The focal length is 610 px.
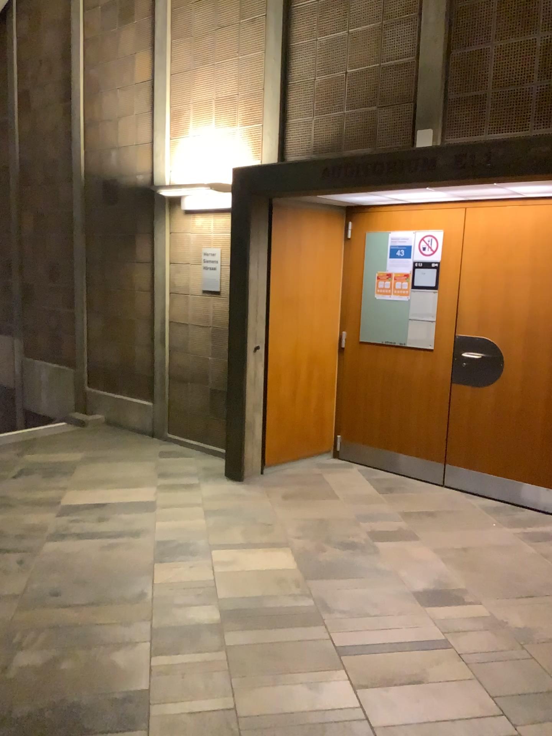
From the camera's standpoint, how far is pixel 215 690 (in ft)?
7.45

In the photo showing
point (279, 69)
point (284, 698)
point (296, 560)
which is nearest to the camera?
point (284, 698)

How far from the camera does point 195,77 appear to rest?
485cm

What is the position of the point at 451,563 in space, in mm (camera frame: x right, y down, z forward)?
(959, 1106, 3336)

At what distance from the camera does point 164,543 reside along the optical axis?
3424mm

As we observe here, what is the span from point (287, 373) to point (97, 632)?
2.56 meters

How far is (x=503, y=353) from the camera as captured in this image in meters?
4.23

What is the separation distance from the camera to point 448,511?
407cm

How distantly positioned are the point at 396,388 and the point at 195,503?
180 centimetres

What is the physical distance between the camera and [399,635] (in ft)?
8.71

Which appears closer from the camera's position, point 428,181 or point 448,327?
point 428,181

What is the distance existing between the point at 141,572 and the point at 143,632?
20.7 inches

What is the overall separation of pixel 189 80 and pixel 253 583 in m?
3.85

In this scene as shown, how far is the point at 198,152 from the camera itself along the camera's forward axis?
494cm

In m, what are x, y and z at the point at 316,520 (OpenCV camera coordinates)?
(0.26, 1.01, 3.86)

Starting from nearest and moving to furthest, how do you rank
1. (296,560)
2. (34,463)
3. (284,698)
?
1. (284,698)
2. (296,560)
3. (34,463)

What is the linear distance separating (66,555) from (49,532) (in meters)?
0.33

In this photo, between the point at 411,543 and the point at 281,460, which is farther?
the point at 281,460

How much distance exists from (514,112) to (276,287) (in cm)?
195

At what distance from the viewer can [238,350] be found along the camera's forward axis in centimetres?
440

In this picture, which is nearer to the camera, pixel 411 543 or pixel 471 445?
pixel 411 543

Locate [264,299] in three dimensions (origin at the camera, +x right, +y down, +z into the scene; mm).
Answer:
(-75, -444, 4477)

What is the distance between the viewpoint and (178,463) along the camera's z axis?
4.85 meters
